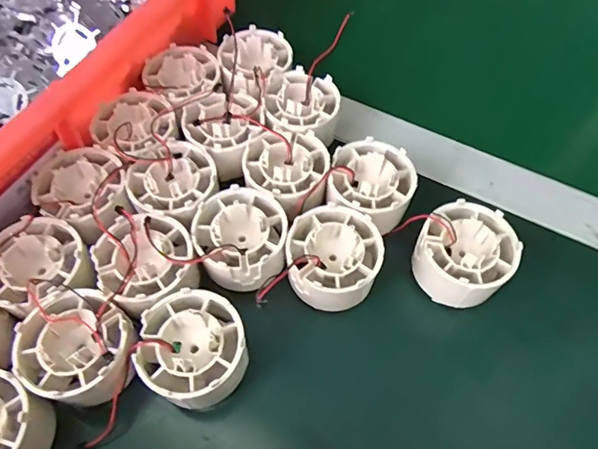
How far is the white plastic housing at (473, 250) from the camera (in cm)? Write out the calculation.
Edge pixels: (412, 253), (522, 253)
True span ≈ 6.3 cm
Apparent span = 522 − 412 = 110 px
Focal length ≈ 470 px
Depth = focal length × true span ÷ apparent span = 470 × 6.3 ÷ 110 = 26.9 cm
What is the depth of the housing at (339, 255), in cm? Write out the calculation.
Edge pixels: (334, 204), (334, 311)
True span ≈ 6.0 cm
Apparent span = 311 − 204 = 107 px
Depth = focal length × true span ÷ apparent span = 470 × 6.0 ÷ 107 = 26.4 cm
